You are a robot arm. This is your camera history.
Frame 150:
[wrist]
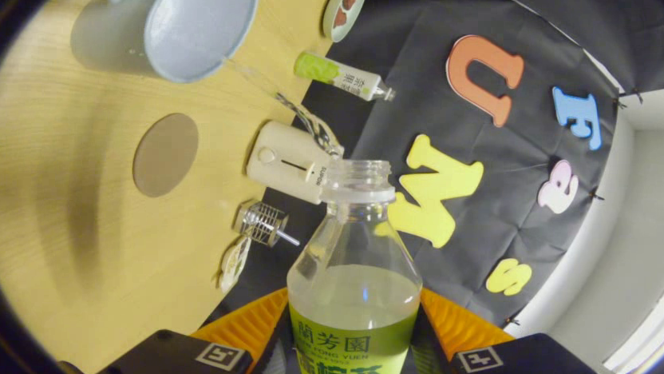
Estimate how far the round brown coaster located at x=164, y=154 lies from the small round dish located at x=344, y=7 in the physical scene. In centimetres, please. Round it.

53 cm

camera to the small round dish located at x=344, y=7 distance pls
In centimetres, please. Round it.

46 cm

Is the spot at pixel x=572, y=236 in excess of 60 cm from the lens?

Yes

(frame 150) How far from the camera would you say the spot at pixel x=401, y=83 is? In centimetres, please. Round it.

69 cm

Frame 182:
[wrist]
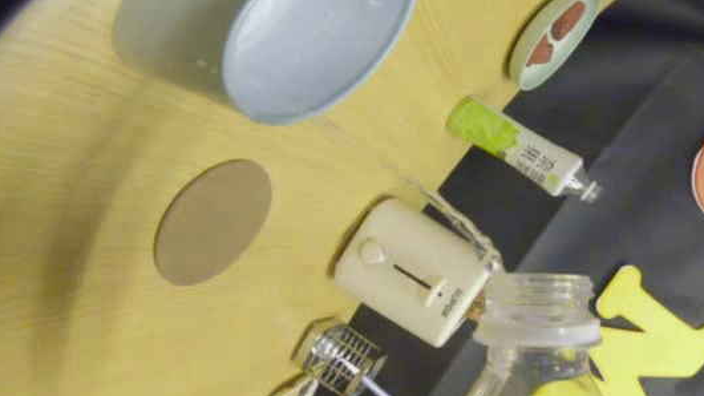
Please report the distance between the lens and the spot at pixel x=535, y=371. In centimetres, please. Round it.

9 cm

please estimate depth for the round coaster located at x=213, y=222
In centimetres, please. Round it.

33 cm

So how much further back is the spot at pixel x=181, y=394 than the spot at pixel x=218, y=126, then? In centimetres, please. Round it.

12 cm

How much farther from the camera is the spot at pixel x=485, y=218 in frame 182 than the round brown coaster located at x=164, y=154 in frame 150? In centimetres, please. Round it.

45 cm

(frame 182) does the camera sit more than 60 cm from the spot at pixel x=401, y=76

No

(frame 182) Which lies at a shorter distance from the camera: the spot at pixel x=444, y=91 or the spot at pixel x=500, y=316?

The spot at pixel x=500, y=316

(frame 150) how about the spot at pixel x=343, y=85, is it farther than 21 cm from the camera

Yes

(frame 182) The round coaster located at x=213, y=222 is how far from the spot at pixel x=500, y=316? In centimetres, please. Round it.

28 cm

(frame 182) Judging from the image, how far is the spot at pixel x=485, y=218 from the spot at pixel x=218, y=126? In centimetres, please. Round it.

57 cm

